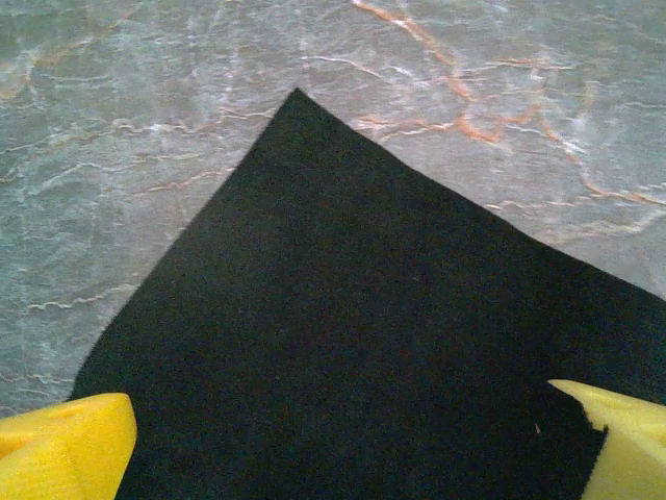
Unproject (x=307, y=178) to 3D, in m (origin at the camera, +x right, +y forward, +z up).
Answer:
(-0.006, 0.127, 0.022)

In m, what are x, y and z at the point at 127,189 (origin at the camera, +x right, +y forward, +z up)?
(-0.066, 0.134, 0.020)

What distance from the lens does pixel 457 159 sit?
0.124 metres

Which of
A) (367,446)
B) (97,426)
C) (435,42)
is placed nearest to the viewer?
(97,426)

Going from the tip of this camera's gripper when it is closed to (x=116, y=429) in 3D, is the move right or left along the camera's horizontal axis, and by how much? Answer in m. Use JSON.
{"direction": "left", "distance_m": 0.047}

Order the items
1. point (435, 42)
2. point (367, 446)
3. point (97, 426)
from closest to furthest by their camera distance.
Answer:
point (97, 426)
point (367, 446)
point (435, 42)

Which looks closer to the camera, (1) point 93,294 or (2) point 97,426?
(2) point 97,426

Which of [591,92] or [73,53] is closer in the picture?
[591,92]

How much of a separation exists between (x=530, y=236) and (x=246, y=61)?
10.6 centimetres

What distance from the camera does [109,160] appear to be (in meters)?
0.136

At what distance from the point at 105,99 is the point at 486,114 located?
0.127 meters

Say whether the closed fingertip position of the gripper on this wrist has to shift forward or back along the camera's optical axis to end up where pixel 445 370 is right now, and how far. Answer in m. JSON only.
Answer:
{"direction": "forward", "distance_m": 0.019}

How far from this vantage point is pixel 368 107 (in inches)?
5.11

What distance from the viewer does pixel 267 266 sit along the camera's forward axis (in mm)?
123

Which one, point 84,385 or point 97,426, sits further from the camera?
point 84,385

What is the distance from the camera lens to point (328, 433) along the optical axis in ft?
0.369

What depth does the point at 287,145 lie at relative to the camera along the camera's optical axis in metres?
0.130

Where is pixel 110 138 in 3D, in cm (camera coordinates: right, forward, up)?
(-7.4, 13.8, 3.8)

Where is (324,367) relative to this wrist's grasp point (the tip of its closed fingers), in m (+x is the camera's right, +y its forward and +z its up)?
(-0.002, 0.022, 0.002)

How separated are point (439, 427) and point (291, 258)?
0.062 metres

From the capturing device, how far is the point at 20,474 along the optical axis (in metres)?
0.062

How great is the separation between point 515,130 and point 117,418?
131 mm

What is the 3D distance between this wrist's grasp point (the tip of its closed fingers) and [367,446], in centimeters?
2.7

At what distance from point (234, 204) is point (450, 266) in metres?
0.068

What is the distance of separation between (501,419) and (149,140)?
0.137 metres

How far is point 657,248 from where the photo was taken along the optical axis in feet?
0.373

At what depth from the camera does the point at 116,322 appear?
12.7 cm
